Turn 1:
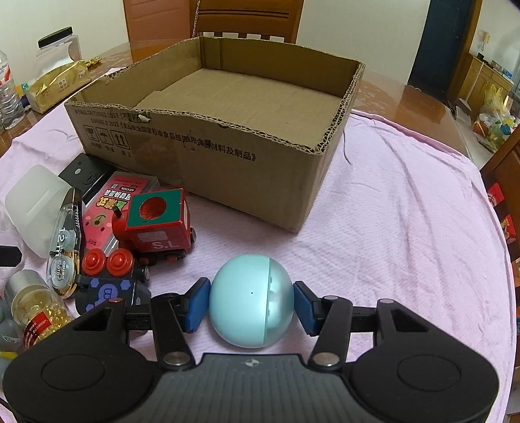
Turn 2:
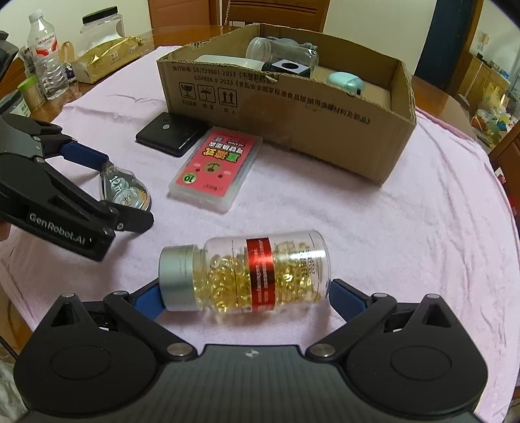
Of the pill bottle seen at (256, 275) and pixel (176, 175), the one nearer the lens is the pill bottle seen at (256, 275).
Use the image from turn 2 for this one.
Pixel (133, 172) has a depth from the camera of 0.21 m.
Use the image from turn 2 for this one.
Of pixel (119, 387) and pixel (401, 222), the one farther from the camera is pixel (401, 222).
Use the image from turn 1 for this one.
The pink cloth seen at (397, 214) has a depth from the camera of 0.21 m.
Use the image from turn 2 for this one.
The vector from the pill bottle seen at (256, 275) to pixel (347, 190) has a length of 0.13 m.
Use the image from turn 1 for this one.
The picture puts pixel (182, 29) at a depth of 1.67 m.
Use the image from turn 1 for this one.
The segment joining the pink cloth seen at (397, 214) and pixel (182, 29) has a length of 2.27 m.
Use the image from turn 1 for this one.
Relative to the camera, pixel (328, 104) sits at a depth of 0.30 m.
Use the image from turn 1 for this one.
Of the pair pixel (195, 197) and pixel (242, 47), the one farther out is pixel (242, 47).
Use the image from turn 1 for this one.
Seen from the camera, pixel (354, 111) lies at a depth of 0.32 m.
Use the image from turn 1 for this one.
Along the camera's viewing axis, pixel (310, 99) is 0.31 m out.
